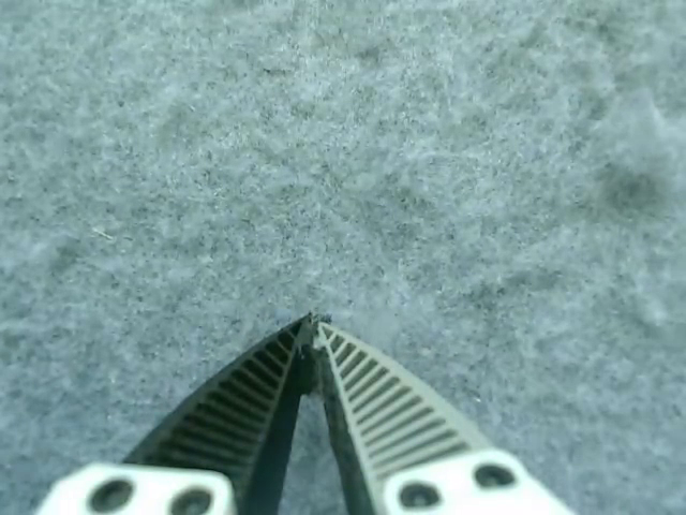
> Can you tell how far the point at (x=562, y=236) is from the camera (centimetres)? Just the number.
14.2
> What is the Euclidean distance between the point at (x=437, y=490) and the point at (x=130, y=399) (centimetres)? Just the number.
9.9
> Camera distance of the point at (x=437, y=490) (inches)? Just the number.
2.7
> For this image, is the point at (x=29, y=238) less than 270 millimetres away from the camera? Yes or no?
yes
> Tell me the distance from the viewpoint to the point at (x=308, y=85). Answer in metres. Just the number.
0.146
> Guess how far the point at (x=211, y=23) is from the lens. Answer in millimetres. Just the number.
148
